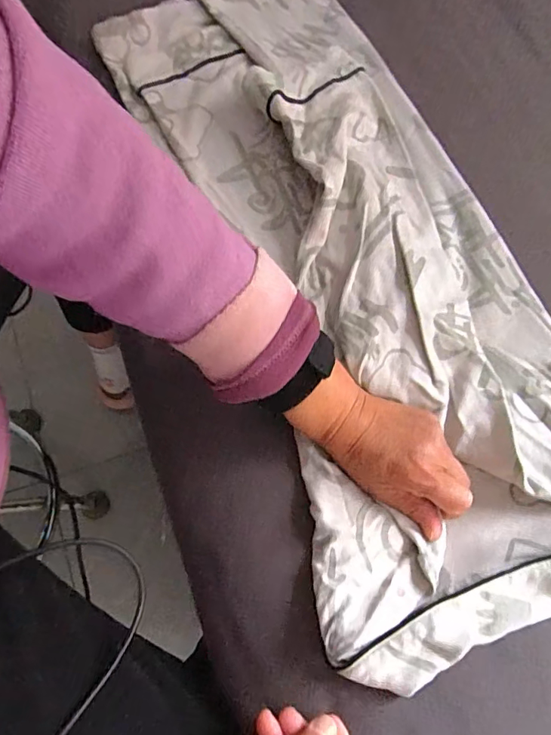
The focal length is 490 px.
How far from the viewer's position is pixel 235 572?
373 mm

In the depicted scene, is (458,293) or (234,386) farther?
(458,293)

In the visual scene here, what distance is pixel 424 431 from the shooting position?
0.354 meters

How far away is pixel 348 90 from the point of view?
51.7cm

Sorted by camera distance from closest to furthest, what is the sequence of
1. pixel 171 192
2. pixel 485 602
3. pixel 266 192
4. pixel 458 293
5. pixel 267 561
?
pixel 171 192, pixel 485 602, pixel 267 561, pixel 458 293, pixel 266 192

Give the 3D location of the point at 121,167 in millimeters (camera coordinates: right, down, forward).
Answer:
(-71, -91, 249)

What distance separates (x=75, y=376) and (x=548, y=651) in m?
0.802

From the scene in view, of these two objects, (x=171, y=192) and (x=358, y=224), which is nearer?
(x=171, y=192)

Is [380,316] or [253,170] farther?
[253,170]

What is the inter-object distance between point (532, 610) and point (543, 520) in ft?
0.218

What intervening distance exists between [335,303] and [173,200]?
7.36 inches

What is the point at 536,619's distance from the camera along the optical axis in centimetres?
30.9

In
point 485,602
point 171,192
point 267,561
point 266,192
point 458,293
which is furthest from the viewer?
point 266,192

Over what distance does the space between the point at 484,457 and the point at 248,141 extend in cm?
36.3

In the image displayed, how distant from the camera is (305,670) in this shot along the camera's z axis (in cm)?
32.3

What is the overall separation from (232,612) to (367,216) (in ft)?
1.137

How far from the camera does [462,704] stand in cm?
29.3

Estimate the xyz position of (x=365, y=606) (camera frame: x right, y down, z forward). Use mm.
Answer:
(63, 167, 317)

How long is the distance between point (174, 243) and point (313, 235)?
0.190 metres

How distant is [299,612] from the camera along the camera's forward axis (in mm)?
342

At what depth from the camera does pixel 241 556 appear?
1.238 ft

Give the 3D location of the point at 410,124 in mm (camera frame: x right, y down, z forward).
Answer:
(132, -228, 503)

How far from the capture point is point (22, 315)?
82.7cm
